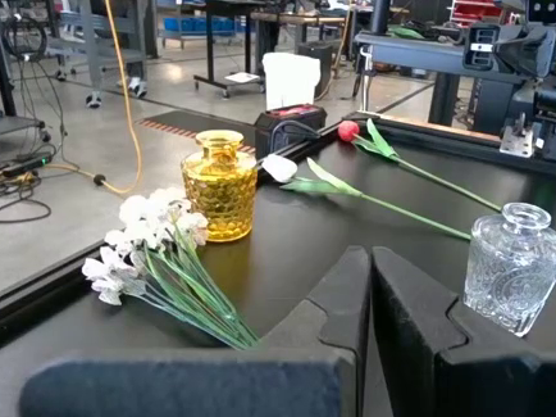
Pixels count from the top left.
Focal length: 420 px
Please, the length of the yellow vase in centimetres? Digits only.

11

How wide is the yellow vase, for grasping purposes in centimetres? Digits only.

7

